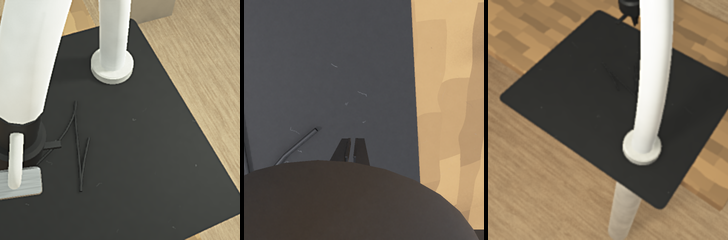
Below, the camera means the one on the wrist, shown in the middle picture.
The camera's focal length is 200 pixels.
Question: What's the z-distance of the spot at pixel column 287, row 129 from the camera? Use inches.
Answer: ~8.4 inches

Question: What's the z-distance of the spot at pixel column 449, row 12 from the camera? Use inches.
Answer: ~7.8 inches

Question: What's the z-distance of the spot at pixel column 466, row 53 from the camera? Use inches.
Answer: ~8.7 inches

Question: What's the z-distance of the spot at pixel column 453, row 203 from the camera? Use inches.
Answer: ~13.0 inches

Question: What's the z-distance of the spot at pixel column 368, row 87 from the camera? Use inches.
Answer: ~8.4 inches

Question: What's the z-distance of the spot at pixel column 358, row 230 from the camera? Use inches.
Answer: ~1.0 inches

